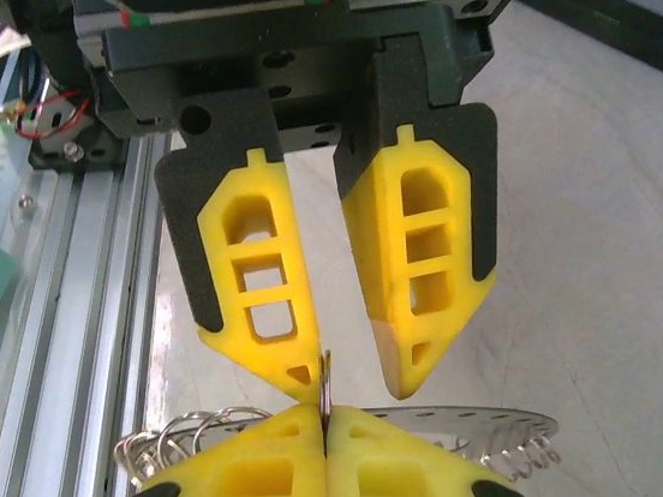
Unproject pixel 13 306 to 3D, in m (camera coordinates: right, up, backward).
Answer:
(-0.203, -0.037, -0.292)

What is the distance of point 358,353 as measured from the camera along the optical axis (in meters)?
0.286

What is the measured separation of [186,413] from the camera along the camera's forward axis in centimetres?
26.6

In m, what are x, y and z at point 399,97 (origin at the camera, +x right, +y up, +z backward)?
(0.014, 0.031, -0.099)

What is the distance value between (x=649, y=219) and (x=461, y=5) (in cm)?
30.3

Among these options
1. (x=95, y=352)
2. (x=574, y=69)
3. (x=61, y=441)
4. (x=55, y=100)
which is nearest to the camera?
(x=61, y=441)

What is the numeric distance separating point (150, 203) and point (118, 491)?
187mm

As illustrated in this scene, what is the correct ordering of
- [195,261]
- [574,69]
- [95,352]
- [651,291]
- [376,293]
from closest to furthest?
1. [195,261]
2. [376,293]
3. [95,352]
4. [651,291]
5. [574,69]

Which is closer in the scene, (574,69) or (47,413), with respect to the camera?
(47,413)

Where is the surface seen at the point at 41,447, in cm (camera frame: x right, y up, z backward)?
(-16.3, -11.2, -25.6)

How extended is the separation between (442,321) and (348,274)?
0.201 meters

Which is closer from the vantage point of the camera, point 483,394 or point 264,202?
point 264,202

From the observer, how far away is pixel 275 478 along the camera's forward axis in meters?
0.070

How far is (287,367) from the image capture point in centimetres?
10.5

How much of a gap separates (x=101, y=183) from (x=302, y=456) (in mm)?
329

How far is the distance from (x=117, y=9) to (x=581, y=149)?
0.362m

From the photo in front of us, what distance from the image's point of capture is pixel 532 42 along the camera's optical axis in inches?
16.67

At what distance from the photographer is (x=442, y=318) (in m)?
0.111

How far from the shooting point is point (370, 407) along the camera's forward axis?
27.1 cm

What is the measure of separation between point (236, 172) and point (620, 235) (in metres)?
0.321

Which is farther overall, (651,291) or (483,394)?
(651,291)

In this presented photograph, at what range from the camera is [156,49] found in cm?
9.0

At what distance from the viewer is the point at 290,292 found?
10.2cm
